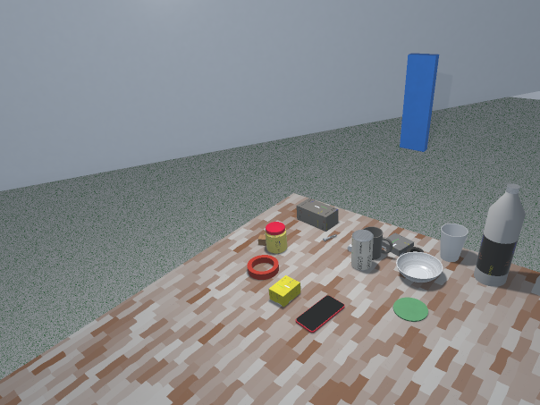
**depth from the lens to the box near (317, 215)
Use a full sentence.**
The box near (317, 215) lies at roughly 1.54 m from the camera.

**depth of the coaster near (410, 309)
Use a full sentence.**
The coaster near (410, 309) lies at roughly 1.15 m from the camera.

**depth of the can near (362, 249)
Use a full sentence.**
The can near (362, 249) lies at roughly 1.28 m from the camera.

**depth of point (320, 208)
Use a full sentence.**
Point (320, 208) lies at roughly 1.57 m from the camera.

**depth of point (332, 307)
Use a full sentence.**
Point (332, 307) lies at roughly 1.18 m from the camera.

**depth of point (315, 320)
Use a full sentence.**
Point (315, 320) lies at roughly 1.14 m from the camera.

